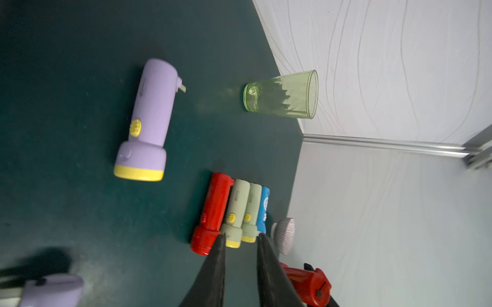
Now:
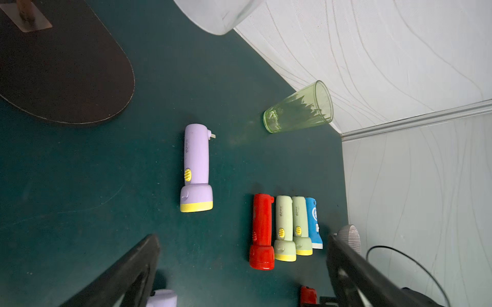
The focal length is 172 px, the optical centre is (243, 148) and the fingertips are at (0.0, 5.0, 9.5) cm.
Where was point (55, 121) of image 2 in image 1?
out of view
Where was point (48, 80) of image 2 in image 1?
out of view
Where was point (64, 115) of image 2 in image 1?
out of view
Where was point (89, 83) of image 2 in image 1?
out of view
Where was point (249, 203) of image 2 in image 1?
[206, 181]
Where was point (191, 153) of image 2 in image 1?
[147, 99]
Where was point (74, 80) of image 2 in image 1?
out of view
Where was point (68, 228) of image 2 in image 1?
out of view
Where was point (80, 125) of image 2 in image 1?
out of view
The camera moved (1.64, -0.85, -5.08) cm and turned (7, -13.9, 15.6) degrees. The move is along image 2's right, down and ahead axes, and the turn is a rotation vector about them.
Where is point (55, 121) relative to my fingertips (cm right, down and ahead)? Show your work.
In image 1: out of view, so can't triangulate
Depth by eye ~ 16.9 cm
Right of the camera ~ -18.6 cm
Down from the camera ~ -2.5 cm
From the fingertips = (right, down, depth) - fingertips = (-18.6, -2.5, 16.9) - (0.0, 5.0, 9.5) = (-18.6, -7.5, 7.4) cm
Would closing now pinch that exact spot? no
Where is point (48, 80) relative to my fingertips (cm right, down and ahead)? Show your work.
In image 1: out of view, so can't triangulate
Depth by eye ~ 17.1 cm
Right of the camera ~ -19.5 cm
Down from the camera ~ -6.4 cm
From the fingertips = (right, down, depth) - fingertips = (-19.5, -6.4, 17.1) - (0.0, 5.0, 9.5) = (-19.5, -11.4, 7.6) cm
Would closing now pinch that exact spot? no
